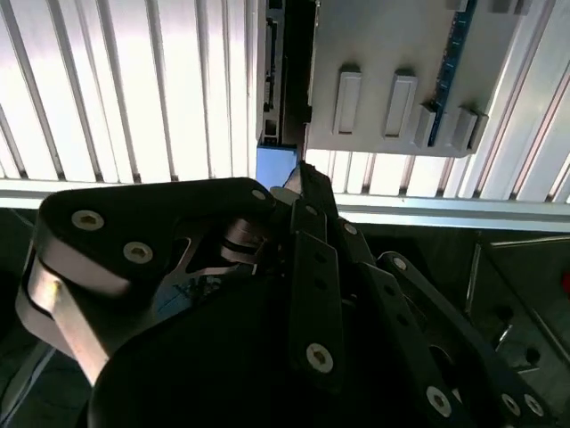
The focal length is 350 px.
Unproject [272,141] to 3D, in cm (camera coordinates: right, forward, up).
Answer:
(-0.6, 18.0, 3.6)

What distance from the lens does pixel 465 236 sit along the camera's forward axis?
4.519 ft

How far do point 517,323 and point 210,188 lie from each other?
5.286 ft

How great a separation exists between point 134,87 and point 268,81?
0.670 ft

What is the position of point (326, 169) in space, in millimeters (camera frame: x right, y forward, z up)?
(43, 357, 42)

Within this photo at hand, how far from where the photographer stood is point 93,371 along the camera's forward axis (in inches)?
2.72

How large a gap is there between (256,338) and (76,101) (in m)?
0.338

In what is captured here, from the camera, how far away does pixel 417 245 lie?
1375 millimetres

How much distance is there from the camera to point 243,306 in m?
0.077

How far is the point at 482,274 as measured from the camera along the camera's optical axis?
4.119 feet

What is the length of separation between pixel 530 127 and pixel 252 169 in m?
0.267

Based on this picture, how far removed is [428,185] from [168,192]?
0.324 metres

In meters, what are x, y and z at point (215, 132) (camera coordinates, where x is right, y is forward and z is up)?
(-0.066, 0.338, 0.076)

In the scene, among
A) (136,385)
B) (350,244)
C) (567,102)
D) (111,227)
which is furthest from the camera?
(567,102)

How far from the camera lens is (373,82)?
0.987 ft

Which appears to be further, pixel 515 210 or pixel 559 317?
pixel 559 317

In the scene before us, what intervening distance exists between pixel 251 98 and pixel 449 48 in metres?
0.170

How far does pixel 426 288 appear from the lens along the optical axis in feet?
0.362

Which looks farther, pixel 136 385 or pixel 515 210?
pixel 515 210

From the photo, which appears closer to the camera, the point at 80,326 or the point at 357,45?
the point at 80,326

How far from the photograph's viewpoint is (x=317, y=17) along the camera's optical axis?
15.0cm

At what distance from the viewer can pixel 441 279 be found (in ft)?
4.896

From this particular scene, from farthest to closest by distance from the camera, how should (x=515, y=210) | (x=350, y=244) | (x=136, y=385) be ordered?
(x=515, y=210) → (x=350, y=244) → (x=136, y=385)
